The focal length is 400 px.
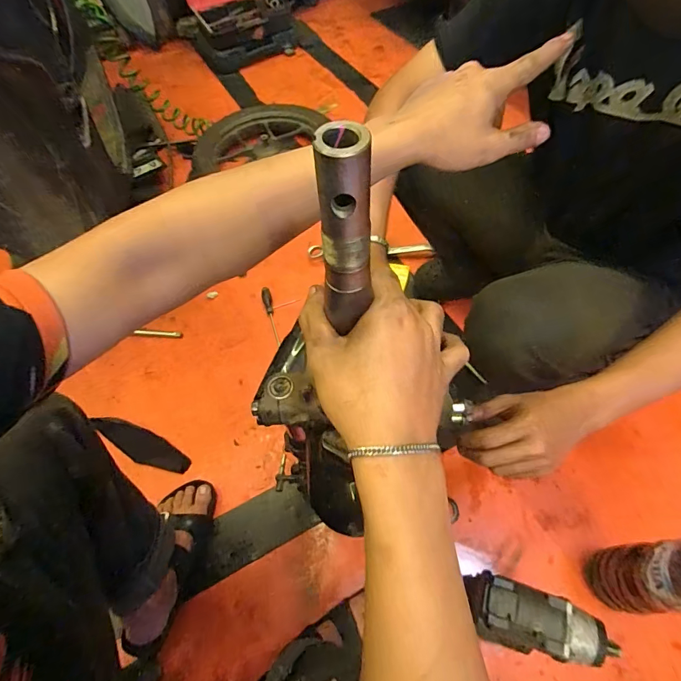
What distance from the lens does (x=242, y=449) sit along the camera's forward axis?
0.850 meters

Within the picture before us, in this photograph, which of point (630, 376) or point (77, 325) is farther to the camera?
point (630, 376)

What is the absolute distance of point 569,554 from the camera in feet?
2.355

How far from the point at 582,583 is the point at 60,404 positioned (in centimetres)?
83.7

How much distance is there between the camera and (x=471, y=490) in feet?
2.524

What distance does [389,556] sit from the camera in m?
0.208

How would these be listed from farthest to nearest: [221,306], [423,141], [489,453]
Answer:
[221,306] → [489,453] → [423,141]

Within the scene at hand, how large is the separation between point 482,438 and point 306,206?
26.8 cm

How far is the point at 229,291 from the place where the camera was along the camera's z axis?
1.092 m

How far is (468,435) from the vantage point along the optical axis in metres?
0.396

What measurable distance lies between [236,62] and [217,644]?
7.032 ft

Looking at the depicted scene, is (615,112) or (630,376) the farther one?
(615,112)

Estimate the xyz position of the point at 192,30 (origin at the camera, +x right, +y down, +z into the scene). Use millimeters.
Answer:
(-734, -1534, 1994)

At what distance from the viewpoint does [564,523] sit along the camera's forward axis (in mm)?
743

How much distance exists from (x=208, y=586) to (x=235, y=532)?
3.78 inches

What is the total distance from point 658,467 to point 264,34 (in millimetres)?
2137

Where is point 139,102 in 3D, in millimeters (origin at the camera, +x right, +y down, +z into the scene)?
(-673, -797, 1349)

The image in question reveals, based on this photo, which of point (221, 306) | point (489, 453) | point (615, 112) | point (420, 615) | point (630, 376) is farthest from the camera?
point (221, 306)

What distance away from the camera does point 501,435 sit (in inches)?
15.19

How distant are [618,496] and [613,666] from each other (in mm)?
278

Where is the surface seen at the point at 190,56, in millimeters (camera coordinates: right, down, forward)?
(-680, -1289, 1826)

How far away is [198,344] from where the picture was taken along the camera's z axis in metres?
1.020
